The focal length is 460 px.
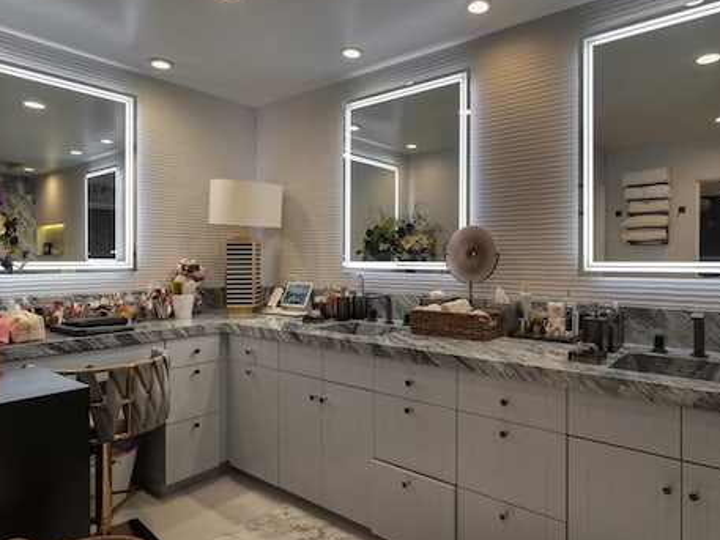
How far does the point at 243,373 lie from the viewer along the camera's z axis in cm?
289

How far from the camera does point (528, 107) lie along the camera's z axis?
2282 mm

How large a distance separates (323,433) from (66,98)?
2.49m

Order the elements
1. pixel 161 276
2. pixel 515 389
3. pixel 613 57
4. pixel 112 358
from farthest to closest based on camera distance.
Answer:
pixel 161 276, pixel 112 358, pixel 613 57, pixel 515 389

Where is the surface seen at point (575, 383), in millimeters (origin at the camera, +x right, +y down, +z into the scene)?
(742, 389, 1519)

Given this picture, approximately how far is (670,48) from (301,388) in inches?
93.8

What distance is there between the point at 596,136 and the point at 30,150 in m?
3.04

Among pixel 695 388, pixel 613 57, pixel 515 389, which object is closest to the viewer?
pixel 695 388

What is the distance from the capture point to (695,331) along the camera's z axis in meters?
1.70

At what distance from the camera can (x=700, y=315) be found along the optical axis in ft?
5.61

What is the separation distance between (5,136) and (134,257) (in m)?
0.92

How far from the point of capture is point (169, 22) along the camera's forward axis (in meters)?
2.54

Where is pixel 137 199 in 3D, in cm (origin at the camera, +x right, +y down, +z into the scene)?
(-143, -47, 325)

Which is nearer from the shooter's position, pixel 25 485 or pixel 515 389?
pixel 25 485

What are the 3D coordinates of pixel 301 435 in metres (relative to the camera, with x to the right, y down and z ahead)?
(-0.29, 0.87, 2.52)

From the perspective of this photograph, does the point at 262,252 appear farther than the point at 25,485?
Yes

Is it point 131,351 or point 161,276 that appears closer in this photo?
point 131,351

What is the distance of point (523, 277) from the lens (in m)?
2.31

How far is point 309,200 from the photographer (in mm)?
3442

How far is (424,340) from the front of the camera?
2155 mm

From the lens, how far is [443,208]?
267cm

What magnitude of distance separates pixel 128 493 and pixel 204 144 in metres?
2.31

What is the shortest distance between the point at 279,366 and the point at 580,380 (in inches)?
65.0
